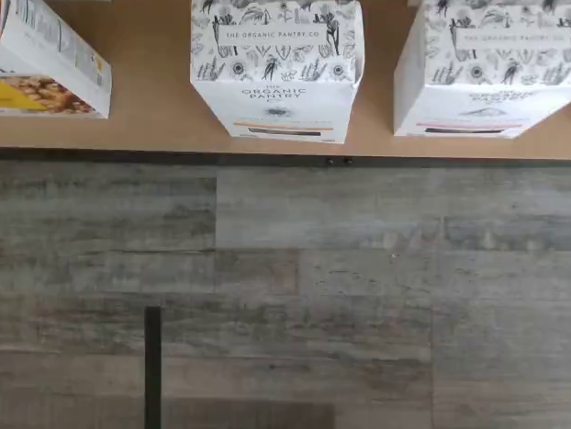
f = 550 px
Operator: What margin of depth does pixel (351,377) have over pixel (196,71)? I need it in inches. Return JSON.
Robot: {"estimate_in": 8.6}
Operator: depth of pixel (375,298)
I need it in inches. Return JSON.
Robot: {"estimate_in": 24.6}
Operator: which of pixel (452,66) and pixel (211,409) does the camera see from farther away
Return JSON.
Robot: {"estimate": "pixel (211,409)"}
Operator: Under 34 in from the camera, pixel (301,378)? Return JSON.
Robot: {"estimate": true}
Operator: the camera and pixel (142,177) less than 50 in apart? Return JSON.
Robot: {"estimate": true}
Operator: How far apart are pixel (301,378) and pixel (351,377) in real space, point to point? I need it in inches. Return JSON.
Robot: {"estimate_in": 2.2}
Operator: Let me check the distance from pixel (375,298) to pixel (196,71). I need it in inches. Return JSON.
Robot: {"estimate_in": 13.4}
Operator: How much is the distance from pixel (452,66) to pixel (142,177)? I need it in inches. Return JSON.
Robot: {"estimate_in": 15.6}
